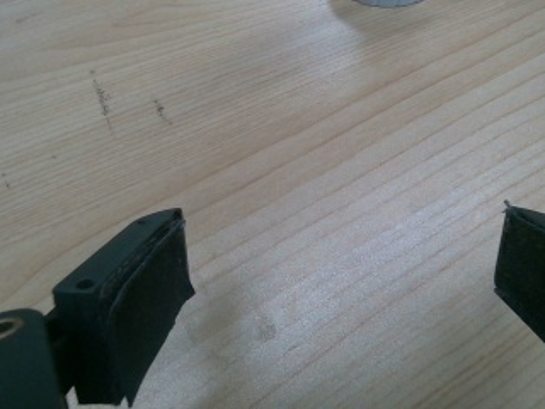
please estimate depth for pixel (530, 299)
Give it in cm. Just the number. 7.9
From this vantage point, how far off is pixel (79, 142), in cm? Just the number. 15.6
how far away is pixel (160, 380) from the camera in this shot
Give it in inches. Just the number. 4.4
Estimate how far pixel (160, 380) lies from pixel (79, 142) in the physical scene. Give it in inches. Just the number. 3.9
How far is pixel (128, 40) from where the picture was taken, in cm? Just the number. 18.2
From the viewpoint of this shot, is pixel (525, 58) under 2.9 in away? no
